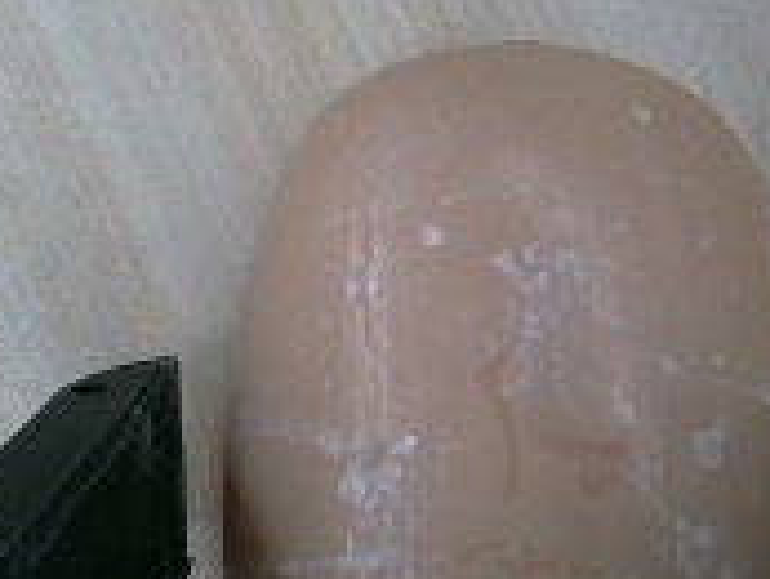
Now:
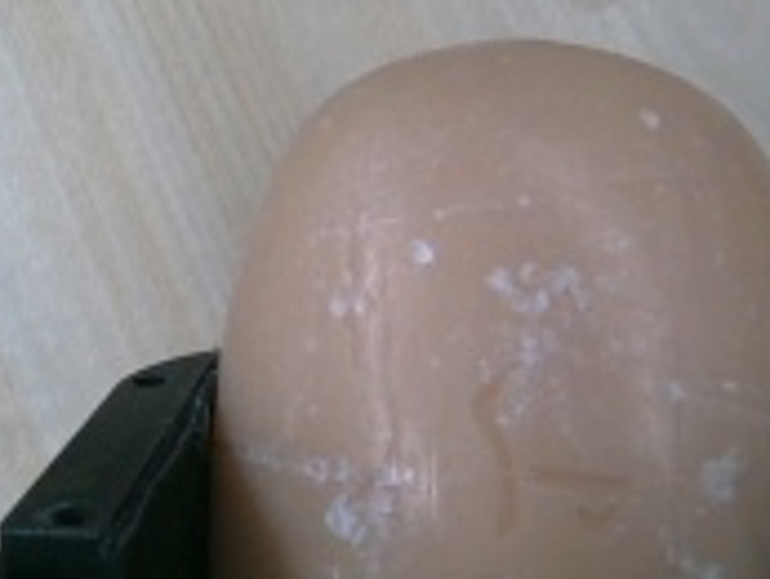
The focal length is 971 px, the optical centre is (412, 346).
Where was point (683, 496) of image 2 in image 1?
moved
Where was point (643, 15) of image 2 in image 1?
out of view
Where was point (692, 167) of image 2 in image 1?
moved
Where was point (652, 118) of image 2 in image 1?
moved
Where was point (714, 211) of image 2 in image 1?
moved
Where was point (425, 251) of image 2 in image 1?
moved
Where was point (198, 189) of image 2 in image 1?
out of view
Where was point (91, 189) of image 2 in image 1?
out of view
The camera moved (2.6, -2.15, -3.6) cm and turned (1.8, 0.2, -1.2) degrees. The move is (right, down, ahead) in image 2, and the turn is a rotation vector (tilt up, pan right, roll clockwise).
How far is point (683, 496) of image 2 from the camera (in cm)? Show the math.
Match in image 1: it moved, so can't triangulate
Depth ≈ 7.4 cm
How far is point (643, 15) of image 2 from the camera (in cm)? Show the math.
Match in image 1: out of view, so can't triangulate
Depth ≈ 15.7 cm
